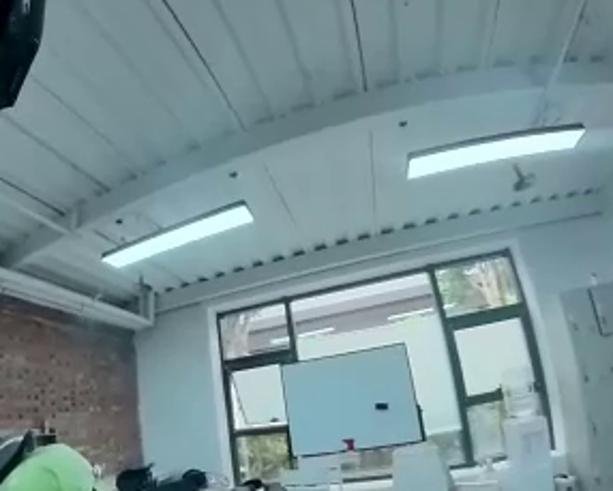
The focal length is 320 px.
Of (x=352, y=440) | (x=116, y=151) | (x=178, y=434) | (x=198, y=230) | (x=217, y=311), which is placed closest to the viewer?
(x=116, y=151)

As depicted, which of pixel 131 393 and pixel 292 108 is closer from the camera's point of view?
pixel 292 108

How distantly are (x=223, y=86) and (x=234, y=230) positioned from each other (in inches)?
58.21

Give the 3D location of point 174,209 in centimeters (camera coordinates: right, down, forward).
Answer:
(-101.2, -31.5, 244.0)

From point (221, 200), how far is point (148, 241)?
0.664 m

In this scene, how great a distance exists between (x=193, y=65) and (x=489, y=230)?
3.083 metres

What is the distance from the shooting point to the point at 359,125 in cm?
181.8

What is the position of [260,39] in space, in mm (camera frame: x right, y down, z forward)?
(-185, -975, 1467)

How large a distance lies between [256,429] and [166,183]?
9.458 feet

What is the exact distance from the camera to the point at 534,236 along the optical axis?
10.734 ft

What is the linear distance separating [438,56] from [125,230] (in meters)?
2.520

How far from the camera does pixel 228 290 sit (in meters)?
3.611

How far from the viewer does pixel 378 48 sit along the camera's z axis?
1620 millimetres

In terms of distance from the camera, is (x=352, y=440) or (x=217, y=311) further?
(x=217, y=311)

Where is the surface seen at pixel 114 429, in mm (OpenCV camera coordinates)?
(-2135, 1984, 2793)

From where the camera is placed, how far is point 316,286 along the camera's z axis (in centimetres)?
371.4

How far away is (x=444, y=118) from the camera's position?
2.111m

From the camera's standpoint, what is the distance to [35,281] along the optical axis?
219.0cm

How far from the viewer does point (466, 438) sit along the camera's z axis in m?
2.809

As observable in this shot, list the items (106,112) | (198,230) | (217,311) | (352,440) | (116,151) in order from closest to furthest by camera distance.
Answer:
(106,112) → (116,151) → (198,230) → (352,440) → (217,311)

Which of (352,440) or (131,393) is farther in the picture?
(131,393)

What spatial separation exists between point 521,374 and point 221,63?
3.102 m

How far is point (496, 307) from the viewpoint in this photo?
3.299 m
